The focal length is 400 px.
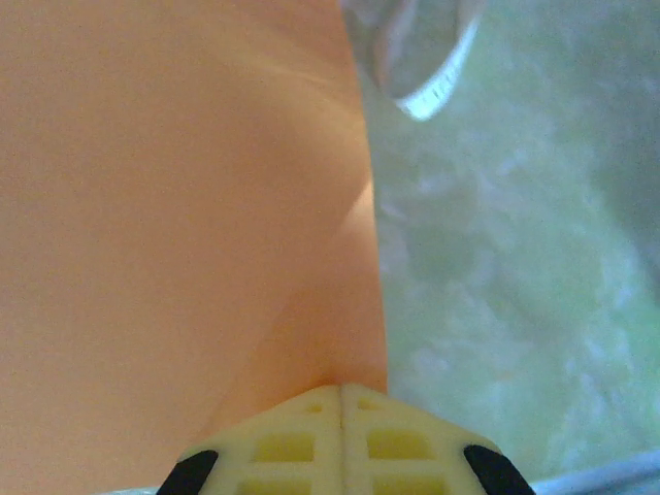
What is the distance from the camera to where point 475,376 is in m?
0.224

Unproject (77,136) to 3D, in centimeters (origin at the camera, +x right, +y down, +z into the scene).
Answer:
(-14.2, -6.2, 22.2)

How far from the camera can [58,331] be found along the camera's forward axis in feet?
0.681

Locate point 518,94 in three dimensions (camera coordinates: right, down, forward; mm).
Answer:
(113, -94, 244)

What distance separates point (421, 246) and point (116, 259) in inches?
6.62

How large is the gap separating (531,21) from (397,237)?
0.164 meters

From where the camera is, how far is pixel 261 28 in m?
0.233

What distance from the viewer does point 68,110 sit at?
0.222 meters

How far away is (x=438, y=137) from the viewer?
23.8cm

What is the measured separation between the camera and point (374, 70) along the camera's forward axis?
241mm

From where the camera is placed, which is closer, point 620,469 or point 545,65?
point 620,469

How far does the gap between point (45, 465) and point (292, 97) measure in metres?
0.231

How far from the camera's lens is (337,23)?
0.793 ft

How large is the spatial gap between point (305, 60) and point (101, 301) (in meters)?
0.177

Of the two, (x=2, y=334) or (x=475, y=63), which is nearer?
(x=2, y=334)

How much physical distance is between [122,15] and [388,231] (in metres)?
0.195

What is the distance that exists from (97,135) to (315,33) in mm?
139

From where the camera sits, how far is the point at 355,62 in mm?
240

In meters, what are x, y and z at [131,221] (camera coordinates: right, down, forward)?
(-0.110, -0.015, 0.219)

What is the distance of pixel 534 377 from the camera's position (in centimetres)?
22.6

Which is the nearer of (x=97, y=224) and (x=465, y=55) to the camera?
(x=97, y=224)
